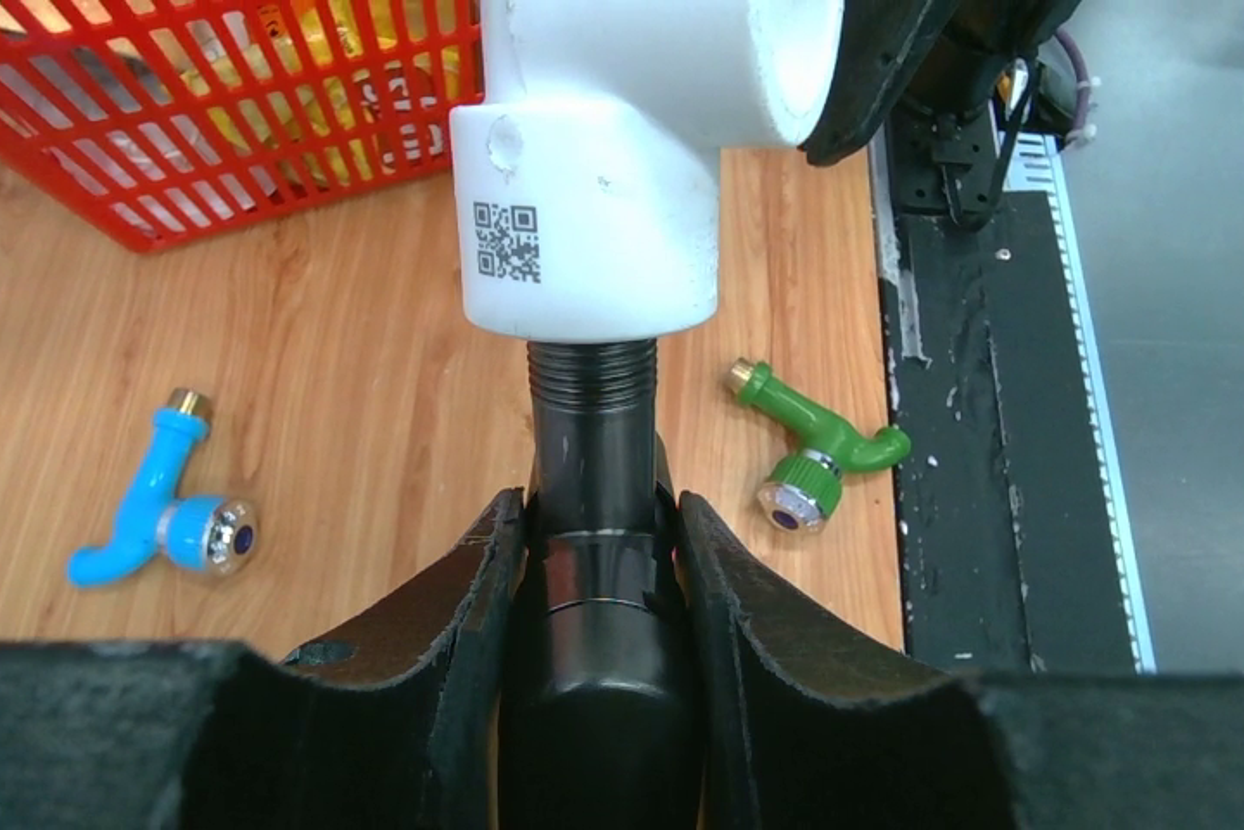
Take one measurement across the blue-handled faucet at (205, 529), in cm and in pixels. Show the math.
Actual size ≈ 7.1 cm
Opposite edges: (132, 486), (248, 554)
Apparent size = √((248 - 132)² + (554 - 486)²) = 134 px
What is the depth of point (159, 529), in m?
0.363
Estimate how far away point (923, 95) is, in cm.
48.7
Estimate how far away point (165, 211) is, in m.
0.417
